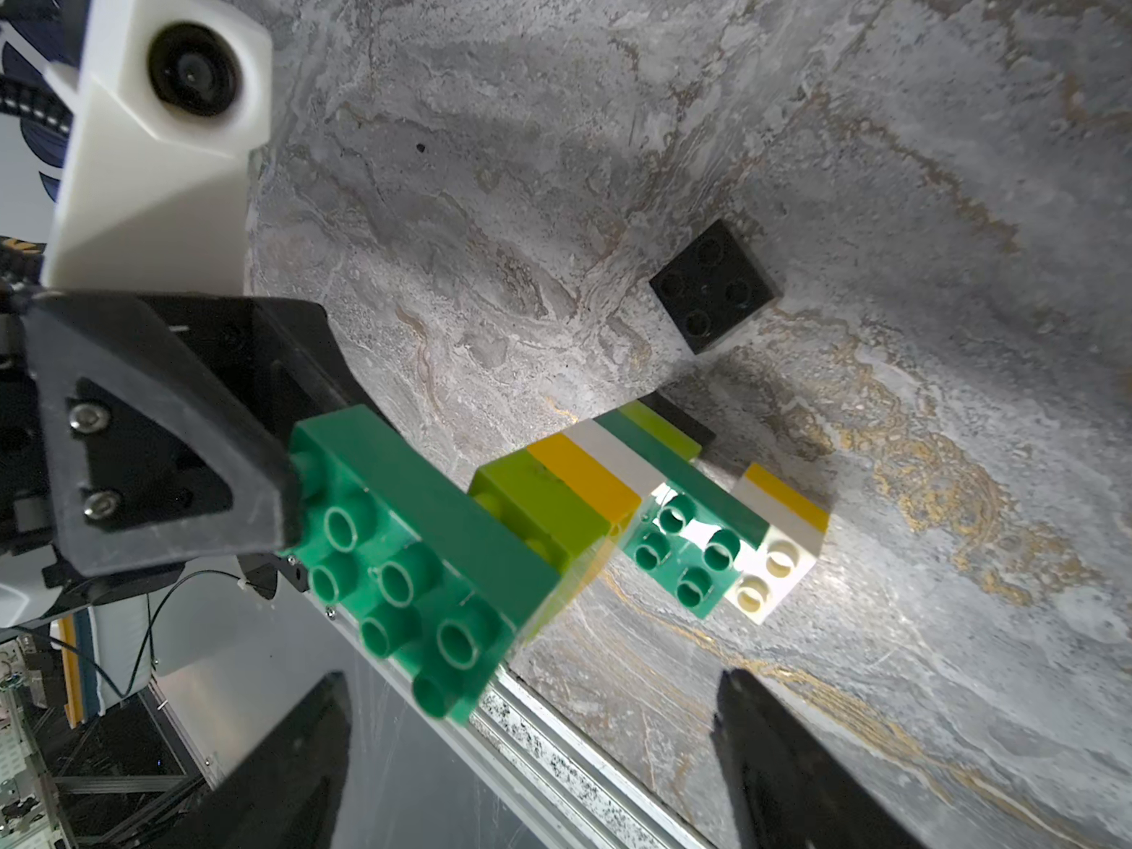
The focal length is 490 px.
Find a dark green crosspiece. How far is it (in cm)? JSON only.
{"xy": [443, 588], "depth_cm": 9.5}
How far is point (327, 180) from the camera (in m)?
0.30
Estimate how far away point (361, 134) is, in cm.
28.1
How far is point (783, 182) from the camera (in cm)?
16.9
